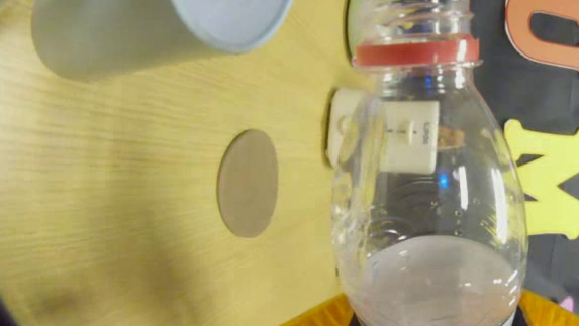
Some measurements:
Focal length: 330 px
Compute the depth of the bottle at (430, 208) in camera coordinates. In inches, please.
3.0 in.
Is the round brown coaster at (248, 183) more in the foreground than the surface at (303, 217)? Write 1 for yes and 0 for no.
1
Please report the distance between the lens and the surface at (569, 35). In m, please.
0.620 m.
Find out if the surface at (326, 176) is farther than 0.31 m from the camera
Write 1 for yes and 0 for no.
1
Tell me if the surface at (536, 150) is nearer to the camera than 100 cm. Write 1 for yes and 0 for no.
1
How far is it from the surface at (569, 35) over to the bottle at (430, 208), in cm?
99.9 cm.
